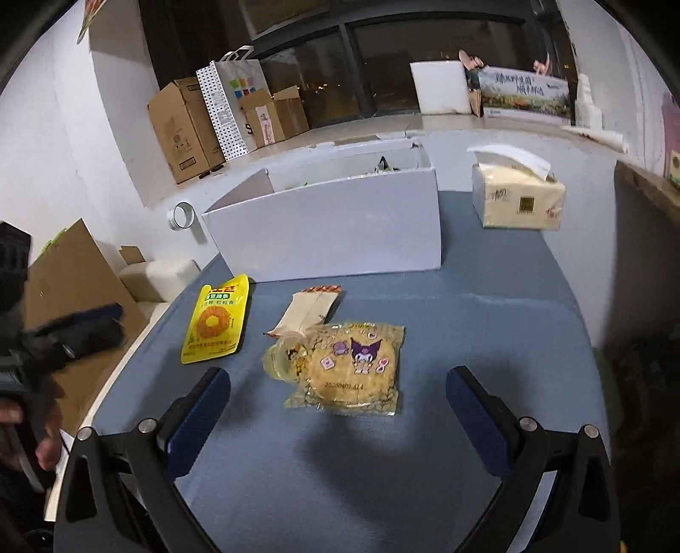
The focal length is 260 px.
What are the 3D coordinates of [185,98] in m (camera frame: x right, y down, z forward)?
(-0.513, -0.667, 0.591)

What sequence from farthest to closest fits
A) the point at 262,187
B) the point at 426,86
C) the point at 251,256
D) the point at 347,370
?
the point at 426,86 → the point at 262,187 → the point at 251,256 → the point at 347,370

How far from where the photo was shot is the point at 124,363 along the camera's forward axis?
66.1 cm

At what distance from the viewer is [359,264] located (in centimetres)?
30.5

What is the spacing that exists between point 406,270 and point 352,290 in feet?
0.223

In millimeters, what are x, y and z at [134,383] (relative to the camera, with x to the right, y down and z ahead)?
(-272, 121, 262)

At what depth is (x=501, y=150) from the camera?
0.270 metres

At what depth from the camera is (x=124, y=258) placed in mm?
1057

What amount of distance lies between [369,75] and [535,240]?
0.880 m

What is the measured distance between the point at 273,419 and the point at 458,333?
0.583ft

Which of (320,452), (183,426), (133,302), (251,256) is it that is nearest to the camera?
(183,426)

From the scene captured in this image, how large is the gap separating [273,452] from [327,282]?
0.204 meters

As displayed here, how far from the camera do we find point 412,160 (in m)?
0.378

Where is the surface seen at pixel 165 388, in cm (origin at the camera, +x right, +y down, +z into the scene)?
(-20.0, 11.1, 24.7)

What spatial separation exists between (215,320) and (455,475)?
29.7 cm

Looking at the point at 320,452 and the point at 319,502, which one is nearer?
the point at 319,502

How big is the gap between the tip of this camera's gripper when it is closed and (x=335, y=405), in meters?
0.069

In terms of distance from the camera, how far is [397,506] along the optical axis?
0.409 feet

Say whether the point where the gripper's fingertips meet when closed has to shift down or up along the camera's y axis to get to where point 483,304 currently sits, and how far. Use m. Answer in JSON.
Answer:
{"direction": "up", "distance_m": 0.026}

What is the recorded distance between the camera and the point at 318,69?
745 millimetres

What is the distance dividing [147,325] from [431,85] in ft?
4.174

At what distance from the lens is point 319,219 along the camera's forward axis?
0.273 m

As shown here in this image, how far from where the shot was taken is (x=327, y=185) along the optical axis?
0.796 ft

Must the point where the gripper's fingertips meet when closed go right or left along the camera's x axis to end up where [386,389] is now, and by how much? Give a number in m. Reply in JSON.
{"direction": "right", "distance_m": 0.036}

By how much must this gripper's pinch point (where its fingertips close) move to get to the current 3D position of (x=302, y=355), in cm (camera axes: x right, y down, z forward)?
(-2.9, 1.6, 8.9)

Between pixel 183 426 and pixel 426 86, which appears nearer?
pixel 183 426

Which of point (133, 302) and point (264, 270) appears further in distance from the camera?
point (133, 302)
